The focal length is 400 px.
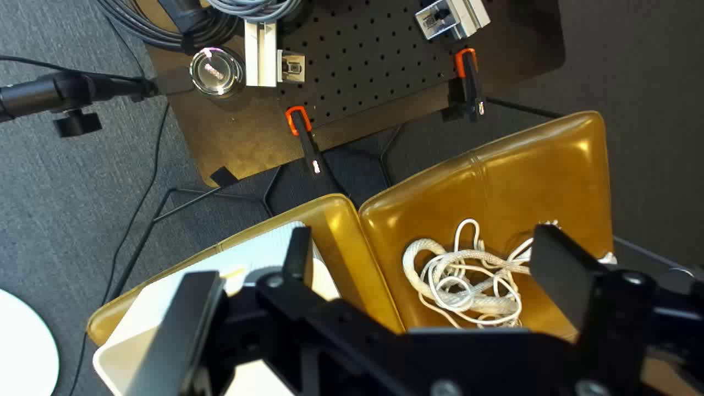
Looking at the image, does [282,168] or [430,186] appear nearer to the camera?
[430,186]

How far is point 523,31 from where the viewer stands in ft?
2.056

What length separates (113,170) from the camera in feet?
4.107

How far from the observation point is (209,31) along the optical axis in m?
0.529

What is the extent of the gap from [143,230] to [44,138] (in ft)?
1.266

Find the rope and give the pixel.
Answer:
(487, 302)

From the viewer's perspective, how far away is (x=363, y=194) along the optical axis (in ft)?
4.732

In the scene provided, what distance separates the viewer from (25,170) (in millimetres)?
1203

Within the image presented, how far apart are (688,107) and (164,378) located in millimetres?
2100

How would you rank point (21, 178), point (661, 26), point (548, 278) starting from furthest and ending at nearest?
point (661, 26)
point (21, 178)
point (548, 278)

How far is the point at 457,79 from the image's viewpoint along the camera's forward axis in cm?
62.8

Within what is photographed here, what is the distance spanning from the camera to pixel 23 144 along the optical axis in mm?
1188

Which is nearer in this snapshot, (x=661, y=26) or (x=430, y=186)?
(x=430, y=186)

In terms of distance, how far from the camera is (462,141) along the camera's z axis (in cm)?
146.9

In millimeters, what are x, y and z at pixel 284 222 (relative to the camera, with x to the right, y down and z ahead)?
(-107, 38, 636)

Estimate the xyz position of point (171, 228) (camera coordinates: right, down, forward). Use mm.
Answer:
(-596, 99, 1330)

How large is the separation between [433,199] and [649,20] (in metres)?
1.409

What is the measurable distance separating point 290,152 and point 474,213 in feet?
1.108
